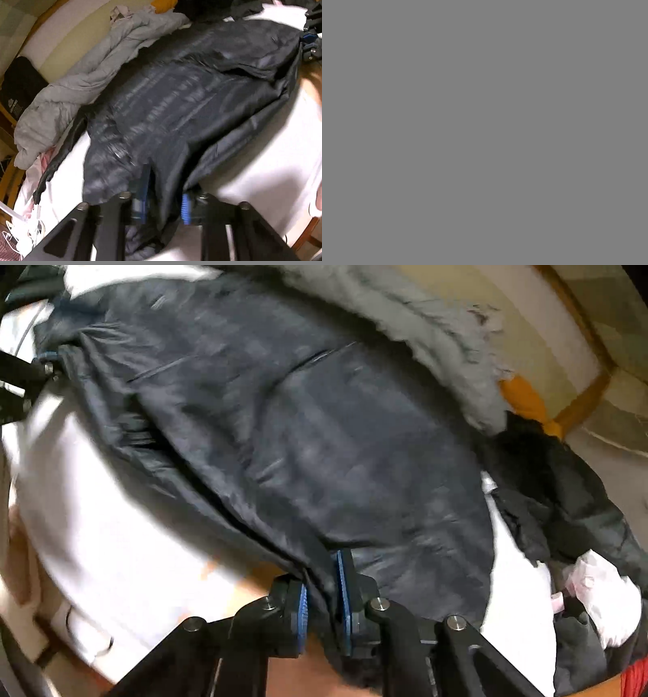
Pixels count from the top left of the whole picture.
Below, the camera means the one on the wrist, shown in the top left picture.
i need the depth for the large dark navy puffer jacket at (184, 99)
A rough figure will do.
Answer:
173 mm
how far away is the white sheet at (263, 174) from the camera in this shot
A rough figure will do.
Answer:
98 mm
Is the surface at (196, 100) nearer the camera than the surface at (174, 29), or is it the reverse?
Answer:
The surface at (196, 100)
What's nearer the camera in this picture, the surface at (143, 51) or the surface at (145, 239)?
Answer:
The surface at (145, 239)
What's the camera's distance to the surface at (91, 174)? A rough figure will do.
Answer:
181 mm
